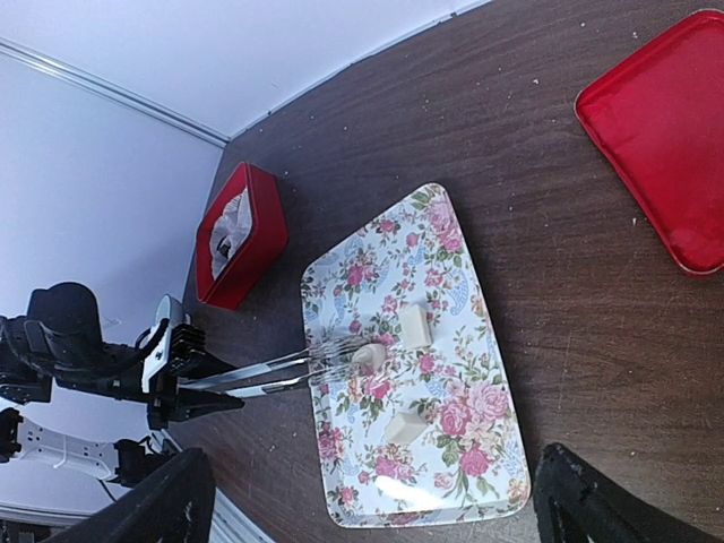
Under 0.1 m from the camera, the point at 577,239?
no

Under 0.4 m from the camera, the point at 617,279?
yes

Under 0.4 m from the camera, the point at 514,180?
yes

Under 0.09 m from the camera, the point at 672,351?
no

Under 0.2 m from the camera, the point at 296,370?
no

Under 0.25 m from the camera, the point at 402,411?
no

